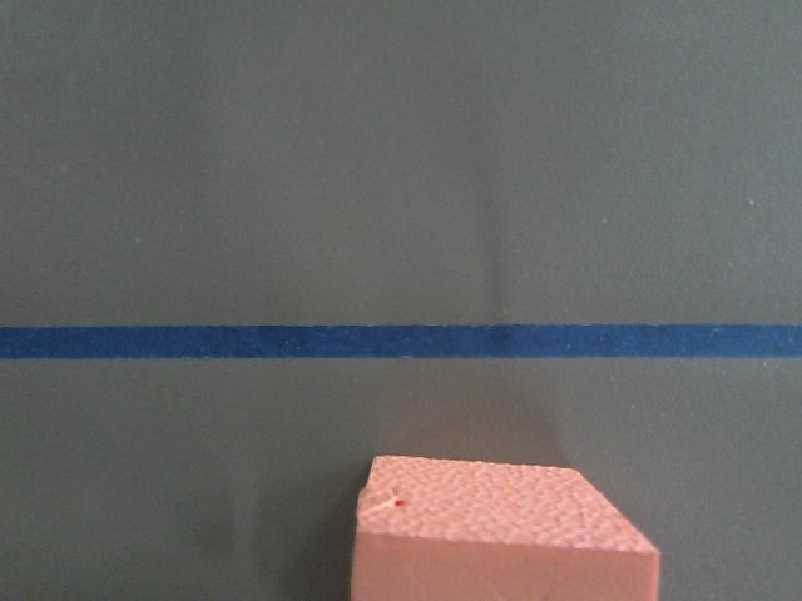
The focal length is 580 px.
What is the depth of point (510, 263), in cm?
17.3
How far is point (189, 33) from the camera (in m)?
0.18
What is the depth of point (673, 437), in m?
0.17
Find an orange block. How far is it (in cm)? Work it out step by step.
Location: (449, 531)
Edge pixels: (357, 528), (634, 528)
Size in the image = 634 − 357 = 277 px
Actual size ≈ 5.8 cm
Distance = focal length × actual size / size in the image = 580 × 5.8 / 277 = 12.1 cm
